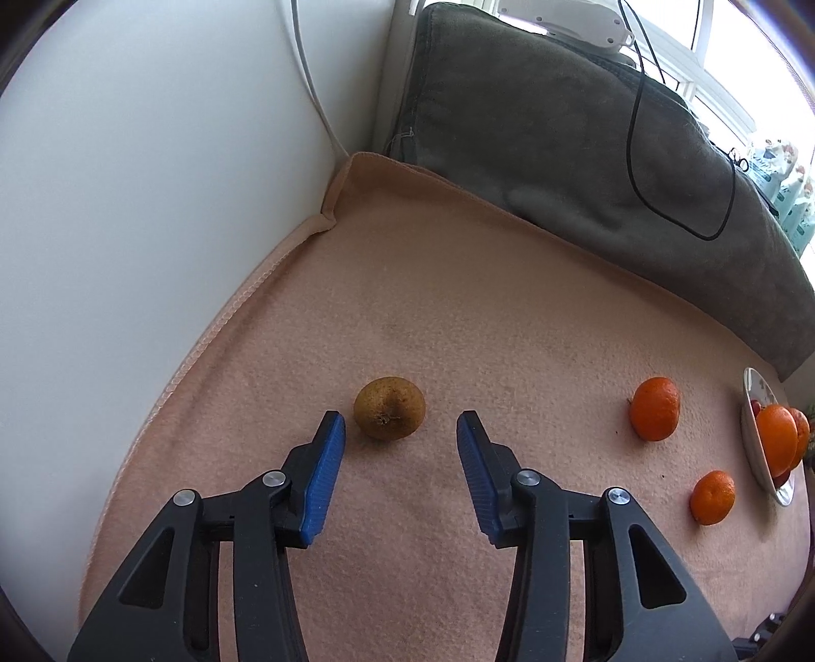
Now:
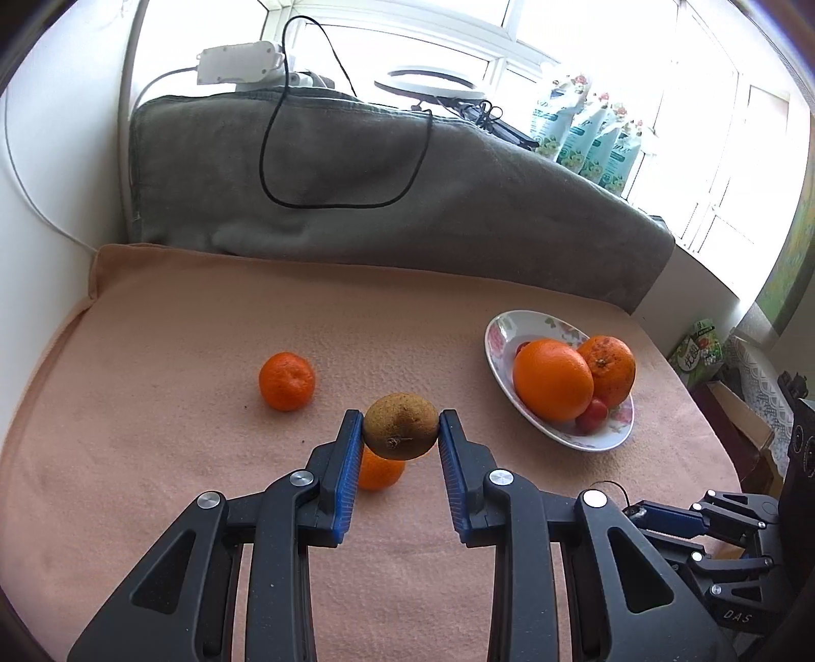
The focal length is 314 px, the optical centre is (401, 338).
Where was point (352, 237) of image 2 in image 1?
[663, 254]
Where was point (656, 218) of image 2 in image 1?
out of view
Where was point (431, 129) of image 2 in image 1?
[734, 176]
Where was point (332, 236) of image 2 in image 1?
[647, 246]
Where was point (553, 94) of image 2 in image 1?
[766, 154]
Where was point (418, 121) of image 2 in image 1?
[727, 165]
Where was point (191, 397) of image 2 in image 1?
[562, 415]
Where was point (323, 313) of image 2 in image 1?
[640, 330]
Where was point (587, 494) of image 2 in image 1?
on the gripper
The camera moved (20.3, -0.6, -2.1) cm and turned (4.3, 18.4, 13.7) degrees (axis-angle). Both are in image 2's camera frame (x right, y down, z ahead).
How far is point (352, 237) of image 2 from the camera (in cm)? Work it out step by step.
Same point in image 1: (663, 254)
Lens distortion: too large to triangulate
Depth by eye ≈ 31.7 cm
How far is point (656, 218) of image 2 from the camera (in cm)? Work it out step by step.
Same point in image 1: out of view, so can't triangulate
Depth by eye ≈ 40.5 cm
